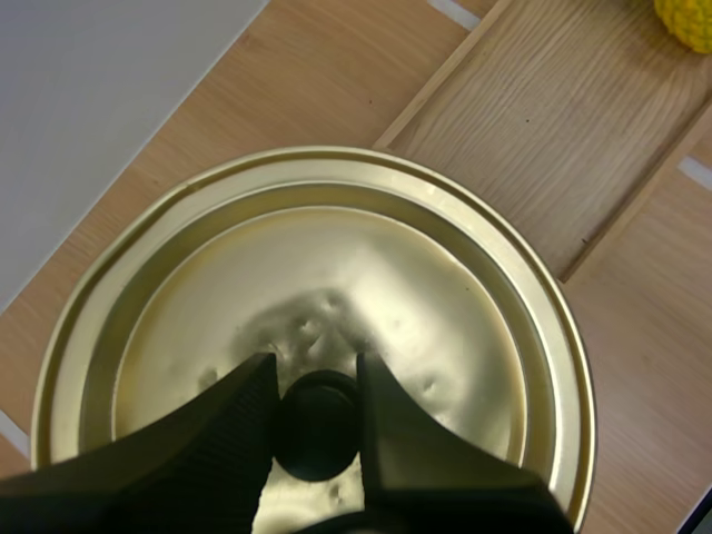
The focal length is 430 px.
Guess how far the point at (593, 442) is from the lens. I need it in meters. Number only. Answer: 0.130
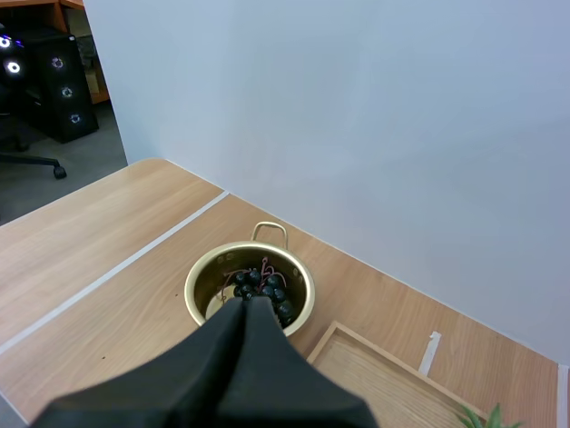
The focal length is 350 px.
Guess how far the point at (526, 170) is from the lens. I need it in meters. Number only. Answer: 0.389
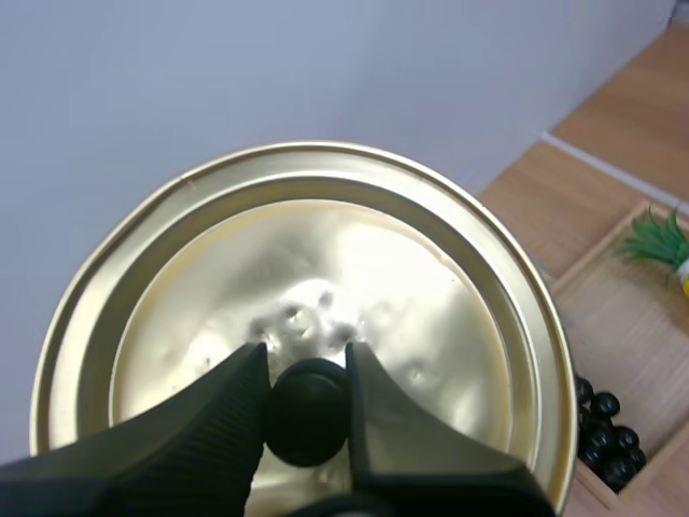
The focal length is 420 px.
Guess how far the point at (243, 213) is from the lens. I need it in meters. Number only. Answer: 0.159
